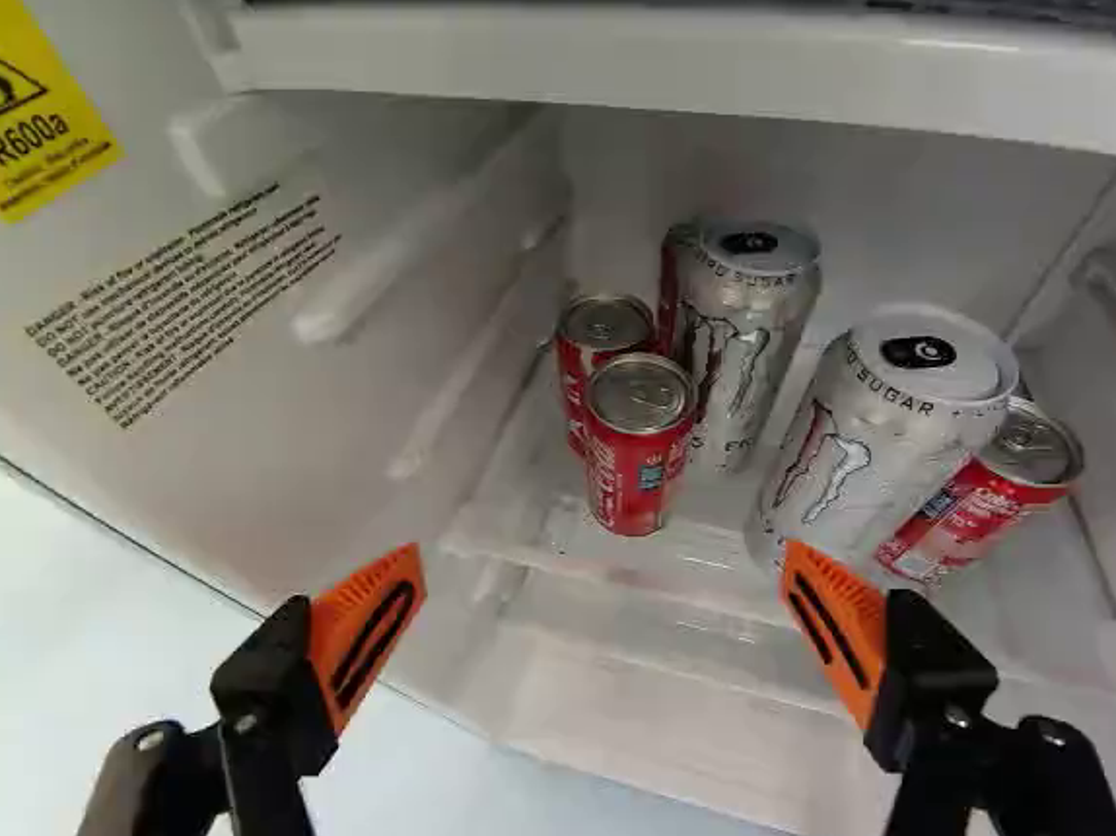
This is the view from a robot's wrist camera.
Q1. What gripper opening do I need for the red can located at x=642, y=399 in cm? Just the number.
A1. 4.8

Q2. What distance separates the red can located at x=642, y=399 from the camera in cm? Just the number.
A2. 22.4

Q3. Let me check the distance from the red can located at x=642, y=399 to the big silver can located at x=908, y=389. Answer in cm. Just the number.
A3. 10.9

